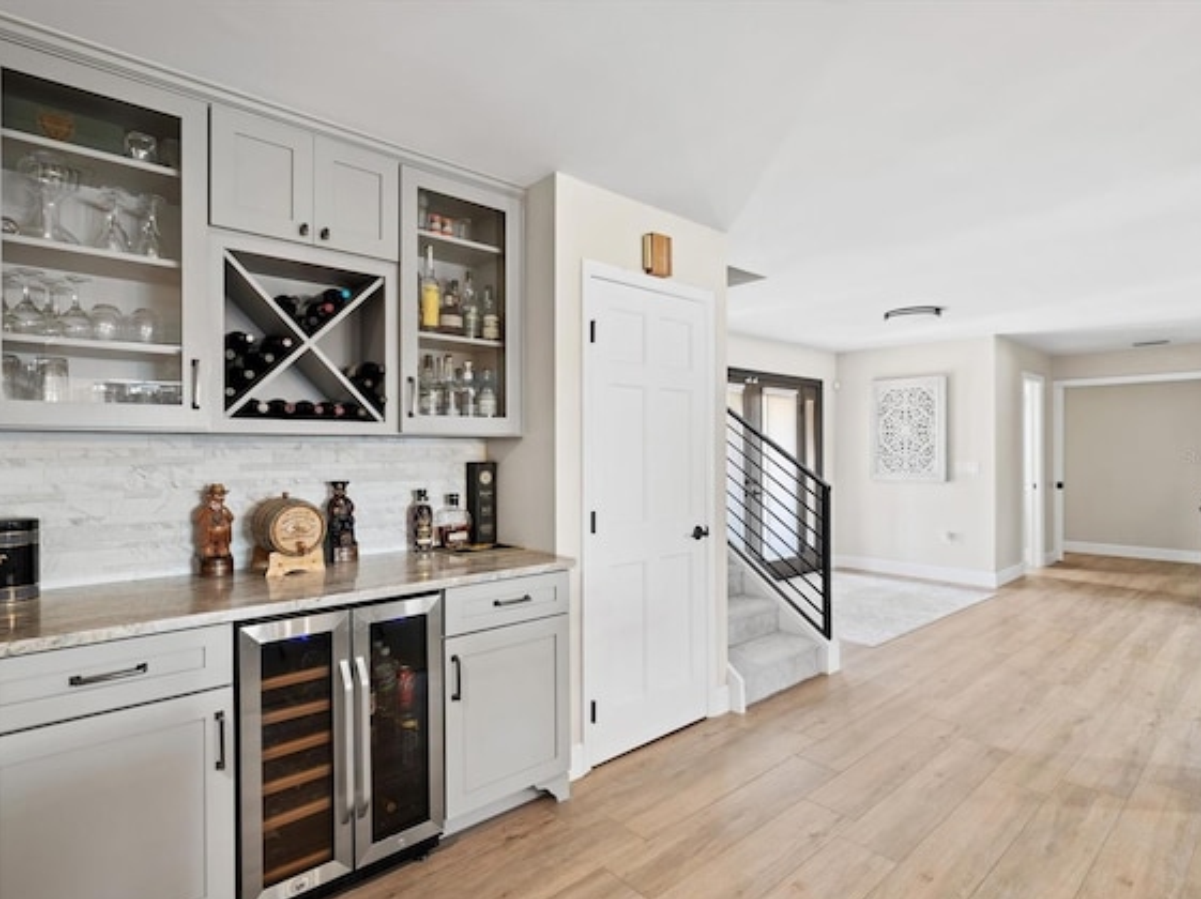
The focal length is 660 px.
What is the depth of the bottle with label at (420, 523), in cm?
276.0
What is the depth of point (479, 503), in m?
2.938
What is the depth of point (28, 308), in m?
1.881
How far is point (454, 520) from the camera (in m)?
2.838
